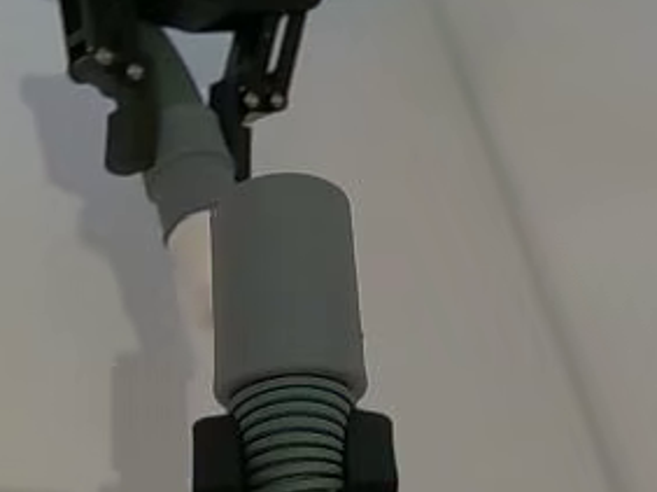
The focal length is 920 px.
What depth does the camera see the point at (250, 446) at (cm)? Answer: 16.2 centimetres.
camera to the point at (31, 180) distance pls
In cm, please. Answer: 34.4 centimetres.
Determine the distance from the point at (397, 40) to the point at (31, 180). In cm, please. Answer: 44.6 centimetres.
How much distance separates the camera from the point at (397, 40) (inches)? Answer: 29.0 inches.
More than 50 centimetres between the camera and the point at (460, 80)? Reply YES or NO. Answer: YES.
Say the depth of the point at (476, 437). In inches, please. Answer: 19.4 inches.
